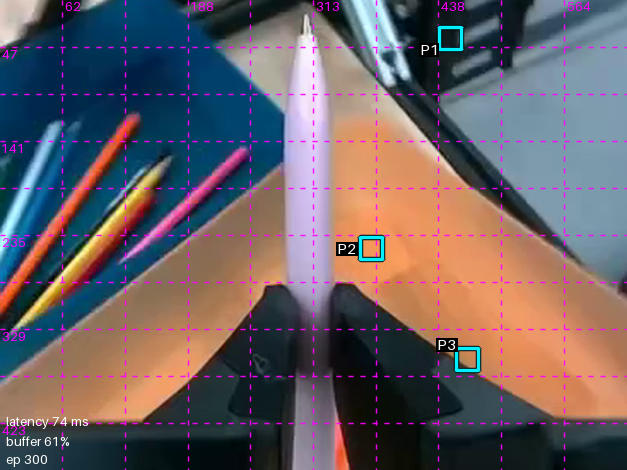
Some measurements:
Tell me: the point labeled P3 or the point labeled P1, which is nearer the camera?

The point labeled P3.

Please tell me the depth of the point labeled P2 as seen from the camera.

31.8 cm.

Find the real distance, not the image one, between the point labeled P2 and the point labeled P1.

30.5 cm.

